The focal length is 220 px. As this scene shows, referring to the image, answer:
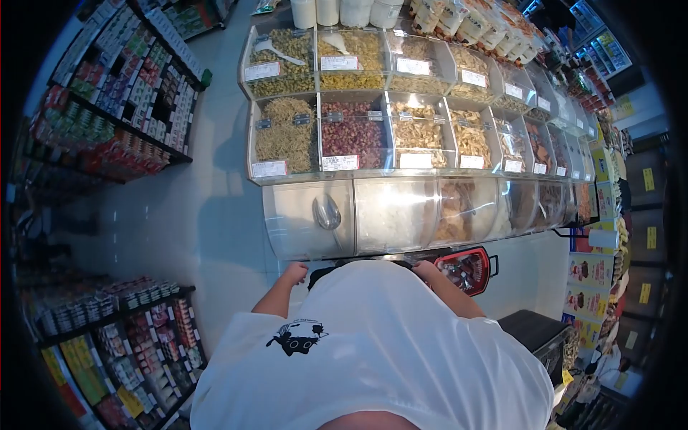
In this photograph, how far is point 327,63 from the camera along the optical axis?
17.76 inches

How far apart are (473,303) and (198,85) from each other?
2.490 meters

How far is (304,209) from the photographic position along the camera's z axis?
881mm

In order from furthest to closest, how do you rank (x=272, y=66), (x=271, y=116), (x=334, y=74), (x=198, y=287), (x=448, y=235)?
(x=198, y=287) > (x=448, y=235) > (x=271, y=116) > (x=334, y=74) > (x=272, y=66)

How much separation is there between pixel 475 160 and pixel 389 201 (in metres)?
0.369

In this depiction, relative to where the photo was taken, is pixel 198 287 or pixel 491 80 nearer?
pixel 491 80

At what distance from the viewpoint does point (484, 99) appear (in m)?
0.551

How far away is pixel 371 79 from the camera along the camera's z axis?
1.681 ft

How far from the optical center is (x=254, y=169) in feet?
1.787

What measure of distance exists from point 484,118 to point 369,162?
0.494 m

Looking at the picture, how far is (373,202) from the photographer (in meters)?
0.841

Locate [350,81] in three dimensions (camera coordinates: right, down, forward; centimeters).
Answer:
(1.9, -37.6, 52.1)

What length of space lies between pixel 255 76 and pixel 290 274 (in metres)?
0.575

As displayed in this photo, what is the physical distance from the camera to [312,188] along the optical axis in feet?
2.809

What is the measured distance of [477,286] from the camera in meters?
1.296

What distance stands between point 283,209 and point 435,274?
2.031 ft

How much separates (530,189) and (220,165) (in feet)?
7.313

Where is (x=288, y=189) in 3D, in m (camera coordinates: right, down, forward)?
(-0.213, -0.114, 0.837)

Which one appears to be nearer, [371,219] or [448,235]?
[371,219]

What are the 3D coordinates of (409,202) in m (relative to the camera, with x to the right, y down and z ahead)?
(0.258, -0.065, 0.833)

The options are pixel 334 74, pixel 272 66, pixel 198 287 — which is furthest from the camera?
pixel 198 287

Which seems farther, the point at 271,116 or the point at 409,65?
the point at 271,116

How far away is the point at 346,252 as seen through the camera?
0.885 metres
